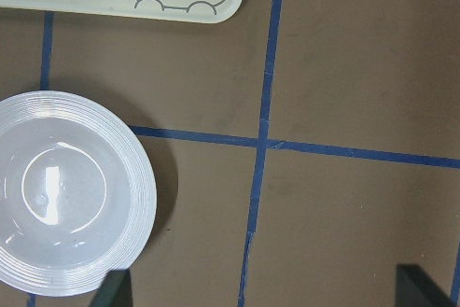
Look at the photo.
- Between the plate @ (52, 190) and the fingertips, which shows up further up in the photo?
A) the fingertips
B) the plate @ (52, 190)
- B
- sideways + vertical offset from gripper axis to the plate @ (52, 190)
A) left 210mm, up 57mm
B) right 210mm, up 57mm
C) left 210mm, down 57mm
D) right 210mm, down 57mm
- C
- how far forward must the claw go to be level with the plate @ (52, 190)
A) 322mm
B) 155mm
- A
